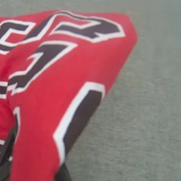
What is the depth value of pixel (104, 171)? Measure in meters.
=> About 0.13 meters.
farther from camera: pixel (130, 73) than pixel (98, 148)? (yes/no)
=> Yes.
Distance of pixel (121, 171) from the lens? Measure in meters.
=> About 0.14 meters.
Compute the depth of pixel (110, 178) in camera coordinates. Measure in meters.
=> About 0.13 meters.
What depth would a depth sensor at the camera report for pixel (9, 6)? Measure in meters.
=> About 0.18 meters.
For this image, determine the depth of pixel (171, 36). Measure in meters.
=> About 0.21 meters.
How far is pixel (121, 171) from pixel (9, 6)? Measure in meters.
=> About 0.15 meters.
